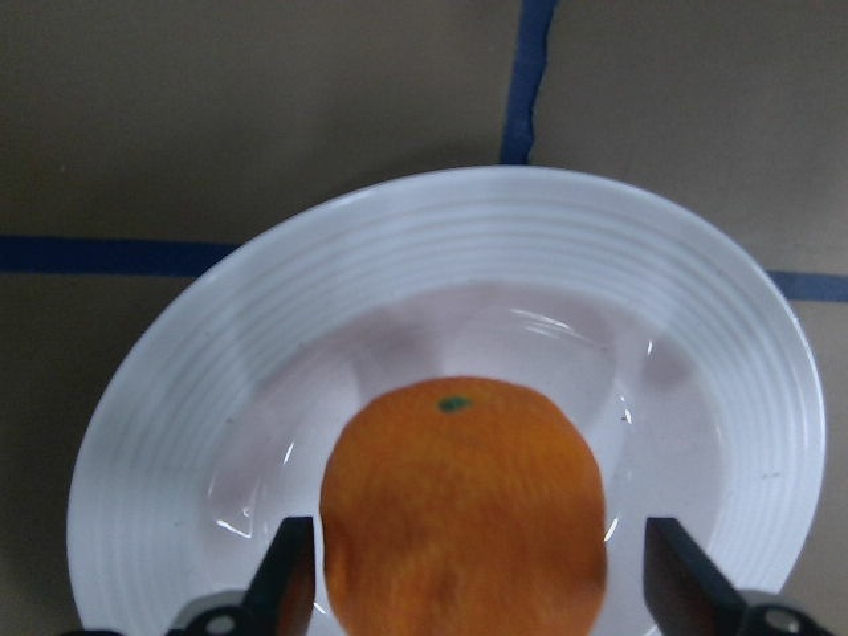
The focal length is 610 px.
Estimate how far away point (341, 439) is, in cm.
16.0
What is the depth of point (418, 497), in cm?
13.6
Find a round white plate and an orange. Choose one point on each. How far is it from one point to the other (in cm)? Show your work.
Round white plate: at (573, 285), depth ≈ 16.0 cm
Orange: at (464, 496), depth ≈ 13.4 cm
Difference in the image plane ≈ 5.6 cm
Depth difference = 16.0 - 13.4 = 2.6 cm
Straight-line distance = √(difference in the image plane² + depth difference²) = √(5.6² + 2.6²) = 6.2 cm
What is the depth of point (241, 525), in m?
0.179
